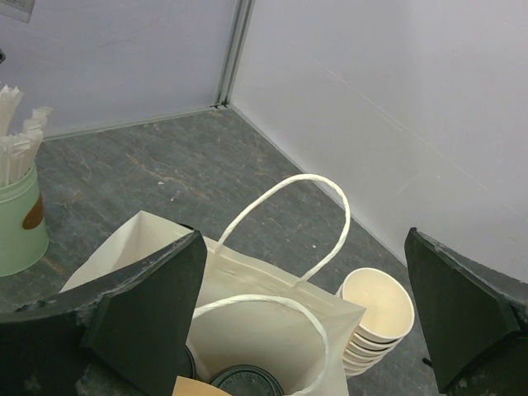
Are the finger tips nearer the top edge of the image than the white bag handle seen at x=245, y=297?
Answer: yes
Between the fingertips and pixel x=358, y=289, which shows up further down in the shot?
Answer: pixel x=358, y=289
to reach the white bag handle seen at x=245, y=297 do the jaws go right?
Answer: no
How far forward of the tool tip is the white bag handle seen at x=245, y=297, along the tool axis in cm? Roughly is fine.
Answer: 5
